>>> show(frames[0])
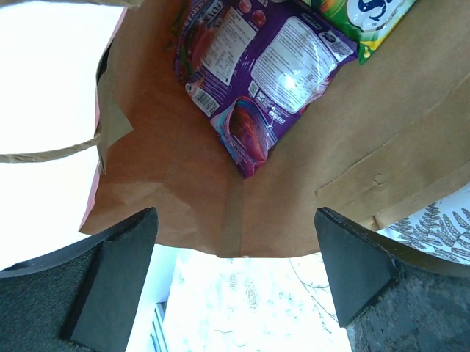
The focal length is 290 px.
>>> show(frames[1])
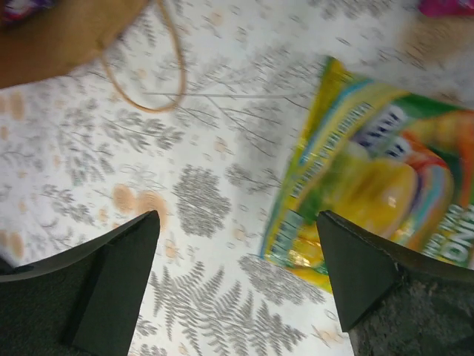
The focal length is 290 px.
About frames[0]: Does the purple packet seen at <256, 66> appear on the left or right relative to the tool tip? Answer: right
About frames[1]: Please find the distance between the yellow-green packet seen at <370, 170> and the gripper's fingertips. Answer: 7 centimetres
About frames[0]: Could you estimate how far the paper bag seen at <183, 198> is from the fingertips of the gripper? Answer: 12 centimetres
